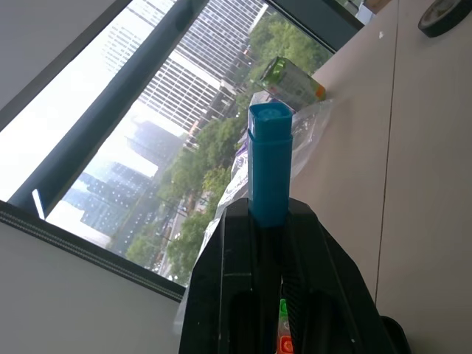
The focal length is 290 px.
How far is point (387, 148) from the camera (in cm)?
29.6
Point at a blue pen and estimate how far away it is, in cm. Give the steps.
Pixel: (269, 163)
Edges: (269, 102), (269, 227)
Size in pixels = 227 - 102 = 125 px
Physical size ≈ 3.4 cm
Depth = focal length * physical size / size in pixels = 290 * 3.4 / 125 = 7.9 cm
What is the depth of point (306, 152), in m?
0.391
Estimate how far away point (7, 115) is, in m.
0.695
